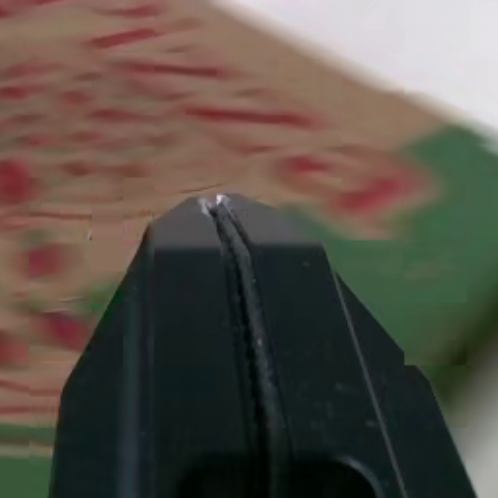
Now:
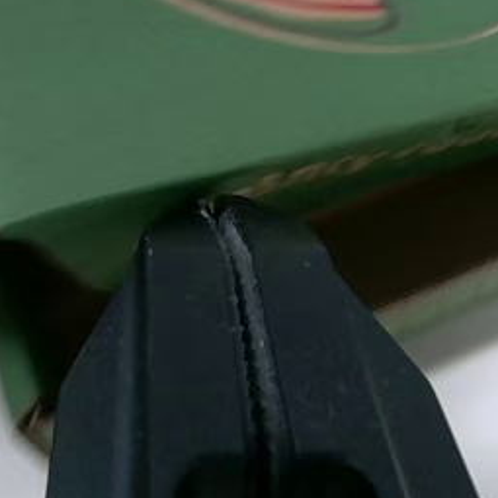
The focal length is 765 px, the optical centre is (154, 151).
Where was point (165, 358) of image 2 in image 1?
on the gripper
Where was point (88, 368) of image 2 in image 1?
on the gripper
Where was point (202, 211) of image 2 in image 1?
on the gripper
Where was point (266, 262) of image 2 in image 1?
on the gripper
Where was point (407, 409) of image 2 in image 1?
on the gripper
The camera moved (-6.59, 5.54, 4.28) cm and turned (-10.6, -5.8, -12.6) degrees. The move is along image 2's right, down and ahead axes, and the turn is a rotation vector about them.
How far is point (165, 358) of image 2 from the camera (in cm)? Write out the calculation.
Match in image 1: it moves with the camera, so can't triangulate
Depth by eye: about 6.3 cm
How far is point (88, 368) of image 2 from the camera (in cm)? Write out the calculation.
Match in image 1: it moves with the camera, so can't triangulate
Depth by eye: about 6.8 cm
